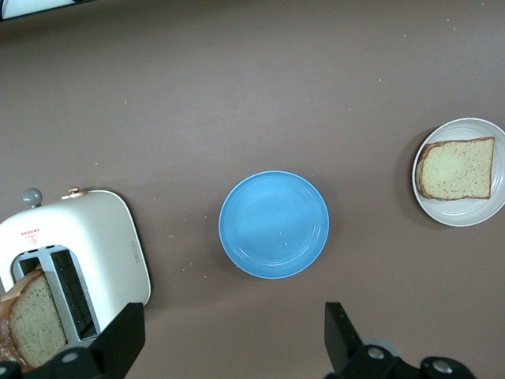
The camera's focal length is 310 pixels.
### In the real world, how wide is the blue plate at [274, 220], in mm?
199 mm.

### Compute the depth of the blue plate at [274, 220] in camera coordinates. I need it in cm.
56.3 cm.

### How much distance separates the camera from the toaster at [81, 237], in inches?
15.7 in.

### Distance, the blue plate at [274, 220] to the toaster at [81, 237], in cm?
31.0 cm.

